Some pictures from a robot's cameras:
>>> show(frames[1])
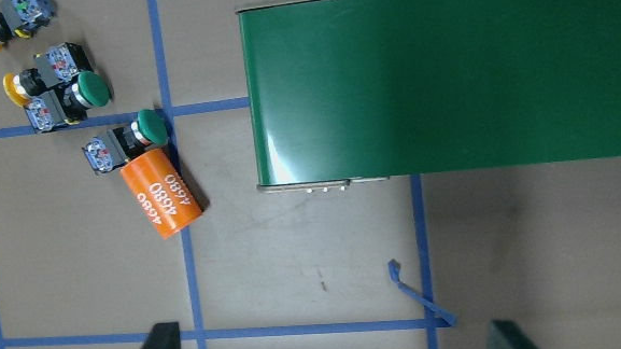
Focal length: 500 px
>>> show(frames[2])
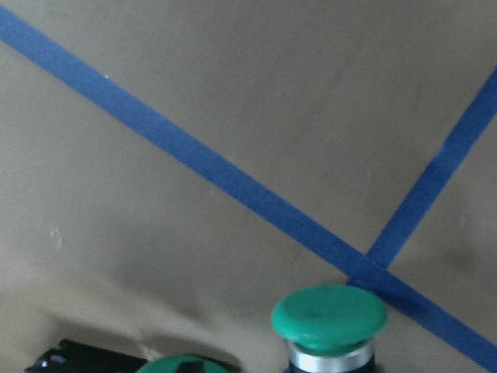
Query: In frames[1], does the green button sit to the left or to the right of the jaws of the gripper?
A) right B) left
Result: B
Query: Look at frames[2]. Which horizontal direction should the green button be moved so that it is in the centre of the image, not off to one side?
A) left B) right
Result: A
